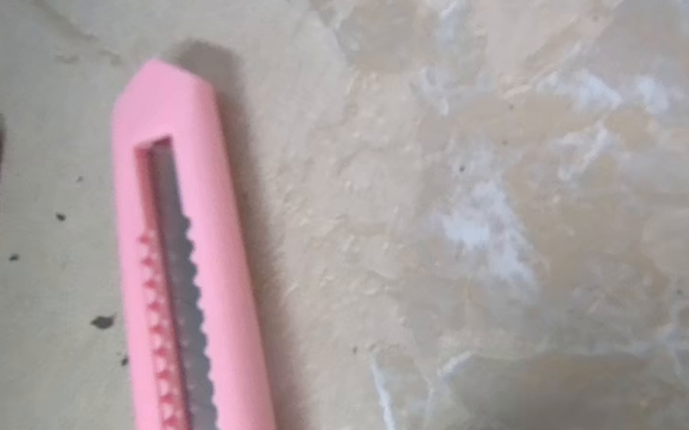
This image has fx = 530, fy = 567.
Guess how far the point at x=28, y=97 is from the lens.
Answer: about 0.15 meters
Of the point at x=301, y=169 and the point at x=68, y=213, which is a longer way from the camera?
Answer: the point at x=68, y=213
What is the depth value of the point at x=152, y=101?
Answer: about 0.13 meters
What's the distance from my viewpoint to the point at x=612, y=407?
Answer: about 0.09 meters
